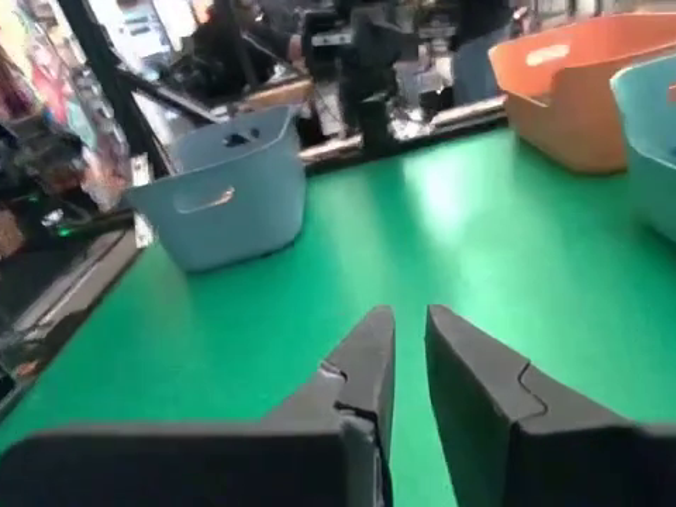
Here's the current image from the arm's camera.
Along the camera's viewing axis, the spot at 448,316 is 9 centimetres out.
The estimated depth of the spot at 596,86 from the camera is 42 centimetres.
Seen from the camera, the spot at 638,145 lies at a depth of 33 centimetres.
The camera is separated from the spot at 531,399 by 6 centimetres.
Measured from the camera, the spot at 611,358 is 25 centimetres away.
Seen from the camera, the spot at 445,289 lies at a depth of 35 centimetres.
Looking through the camera, the spot at 489,213 is about 43 centimetres away.
